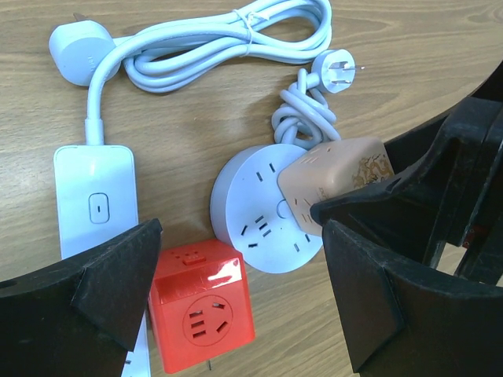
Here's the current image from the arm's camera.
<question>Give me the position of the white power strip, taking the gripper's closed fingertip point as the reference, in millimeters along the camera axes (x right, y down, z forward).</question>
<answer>-88, -12, 33</answer>
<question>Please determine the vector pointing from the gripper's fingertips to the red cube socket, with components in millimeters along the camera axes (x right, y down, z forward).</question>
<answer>-24, 56, 32</answer>
